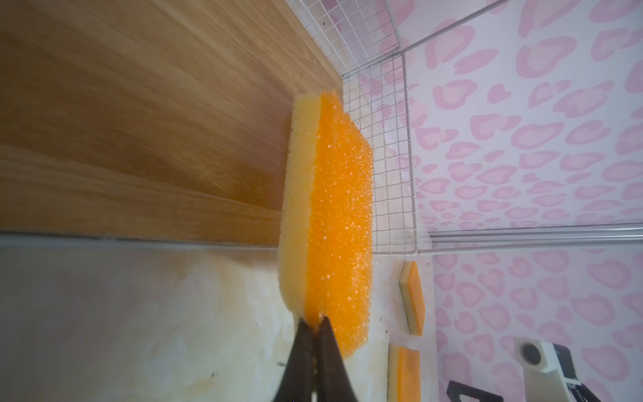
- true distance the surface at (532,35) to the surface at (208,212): 45.6 centimeters.
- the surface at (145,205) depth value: 9.0 centimeters.
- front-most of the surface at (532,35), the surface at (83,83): The surface at (83,83).
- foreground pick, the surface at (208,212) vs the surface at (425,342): The surface at (208,212).
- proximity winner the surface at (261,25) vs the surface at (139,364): The surface at (139,364).
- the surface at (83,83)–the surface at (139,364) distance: 10.4 centimeters.
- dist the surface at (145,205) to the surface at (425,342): 65.7 centimeters.
